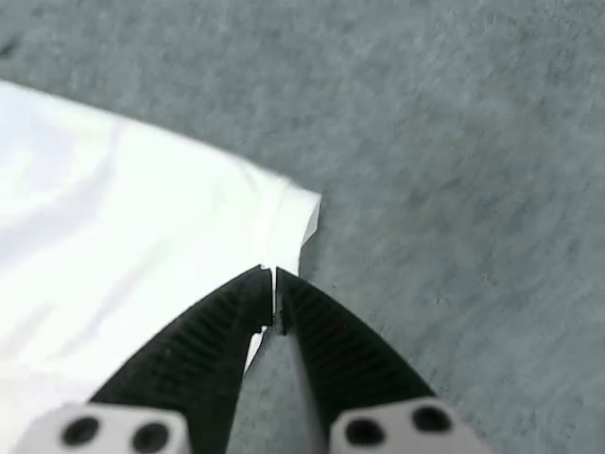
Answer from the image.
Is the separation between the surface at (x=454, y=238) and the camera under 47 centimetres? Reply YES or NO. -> YES
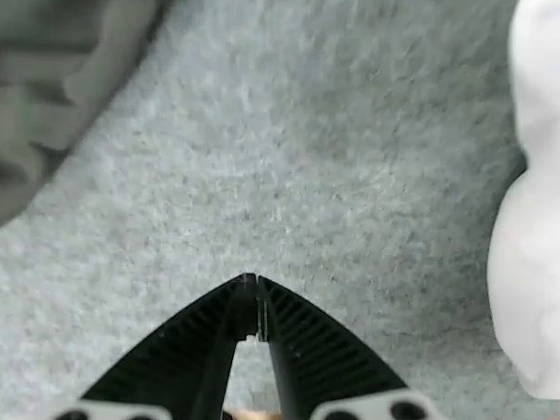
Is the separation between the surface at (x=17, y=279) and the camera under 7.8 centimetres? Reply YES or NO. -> NO
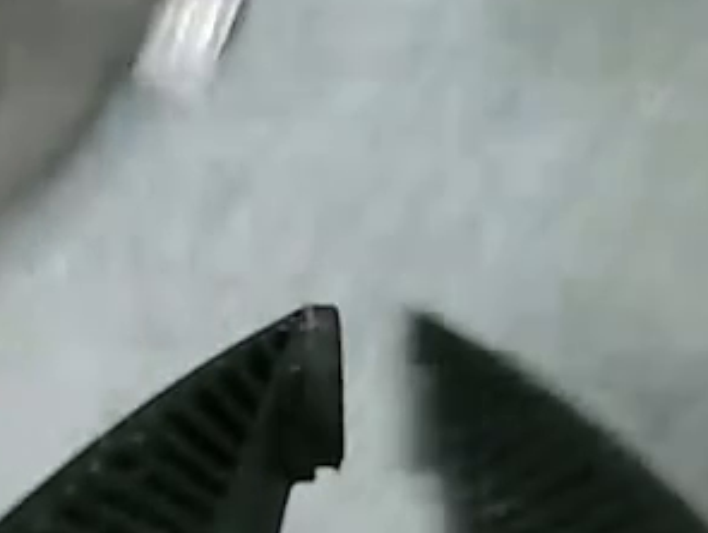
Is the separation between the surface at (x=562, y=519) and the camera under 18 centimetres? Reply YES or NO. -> YES
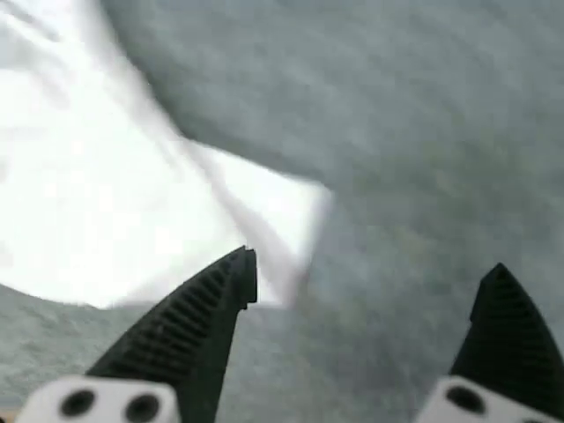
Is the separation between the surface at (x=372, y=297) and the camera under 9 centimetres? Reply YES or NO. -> NO
